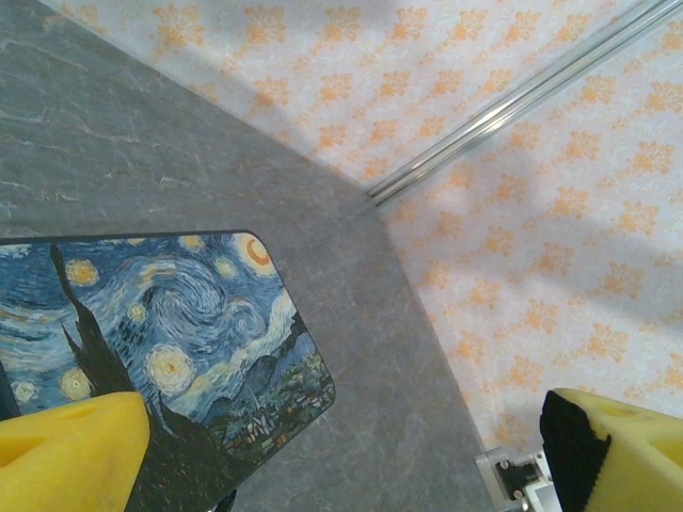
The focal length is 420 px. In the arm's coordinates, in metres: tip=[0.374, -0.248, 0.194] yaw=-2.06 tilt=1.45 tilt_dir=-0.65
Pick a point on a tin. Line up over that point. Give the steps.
Tin: at (172, 331)
Where the gripper would land: below the picture
Error right in the picture ≈ -0.002 m
Error up in the picture ≈ 0.080 m
Picture right, in the arm's axes = (cos(yaw), sin(yaw)) = (cos(-2.06), sin(-2.06)) = (-0.470, -0.883)
Picture up, in the arm's axes = (-sin(yaw), cos(yaw)) = (0.883, -0.470)
Move = error right × picture right + error up × picture up = -0.002 × (-0.470, -0.883) + 0.080 × (0.883, -0.470) = (0.072, -0.036) m
New position = tip + move = (0.374, -0.248) + (0.072, -0.036) = (0.446, -0.284) m
Distance to move = √(0.072² + (-0.036)²) = 0.080 m
Lined up before the move (within 0.02 m)? 0.080 ≥ 0.02, so no
